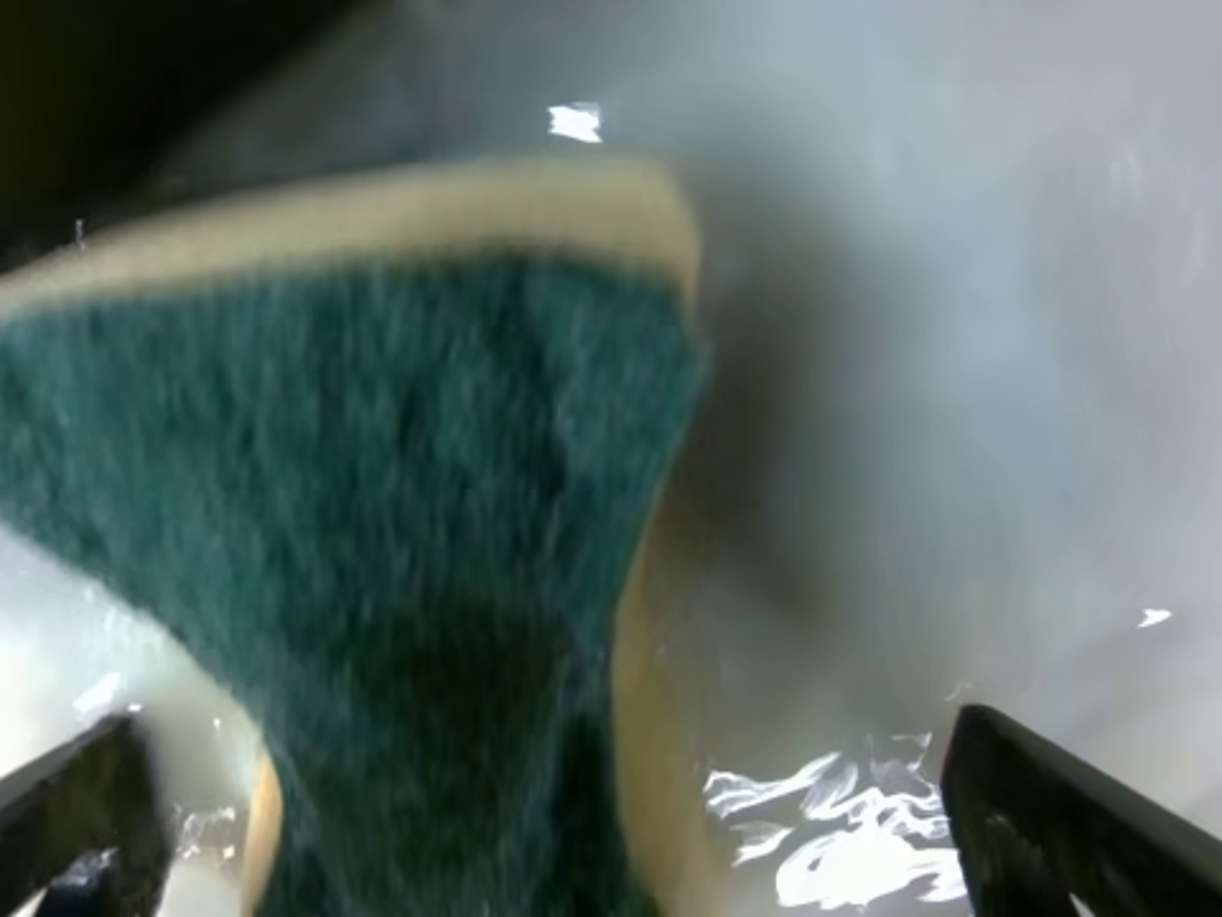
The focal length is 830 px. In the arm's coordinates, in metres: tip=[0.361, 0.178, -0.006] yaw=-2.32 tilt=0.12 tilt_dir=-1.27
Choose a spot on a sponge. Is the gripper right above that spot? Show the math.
Sponge: pixel (316, 408)
Going straight down, the gripper lands at: (550, 753)
Offset right in the image: about -0.020 m
Offset up in the image: about 0.045 m
Image right, in the arm's axes = (cos(yaw), sin(yaw)) = (cos(-2.32), sin(-2.32)) = (-0.681, -0.732)
Image up, in the arm's axes = (-sin(yaw), cos(yaw)) = (0.732, -0.681)
Move = offset right * image right + offset up * image up = -0.020 * (-0.681, -0.732) + 0.045 * (0.732, -0.681) = (0.047, -0.016) m
Goal = tip + move = (0.361, 0.178) + (0.047, -0.016) = (0.408, 0.162) m
Length of the move = sqrt(0.047^2 + (-0.016)^2) = 0.050 m
Lined up (within 0.02 m)? 0.050 >= 0.02, so no
